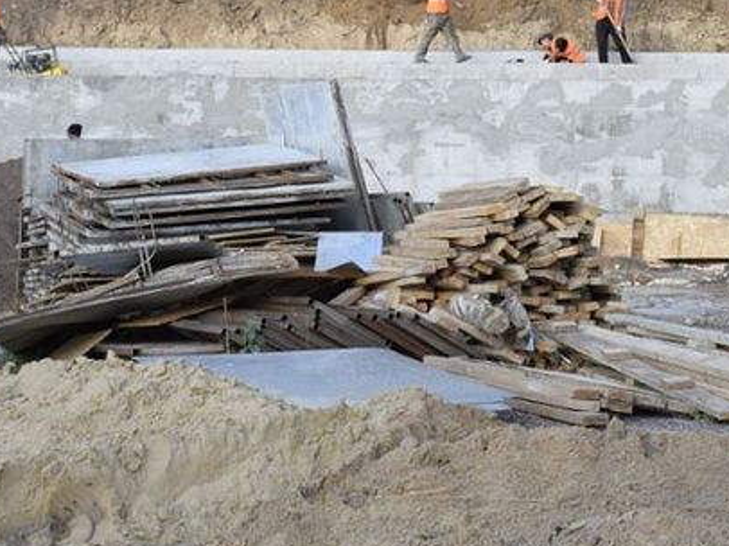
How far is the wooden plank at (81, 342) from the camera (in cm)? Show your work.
Opposite edges: (54, 360), (110, 329)
Actual size ≈ 39.3 cm
Apparent size = √((110 − 54)² + (360 − 329)²) = 64 px
Focal length ≈ 2040 px
Distance from the camera = focal length × actual size / apparent size = 2040 × 39.3 / 64 = 1252.7 cm
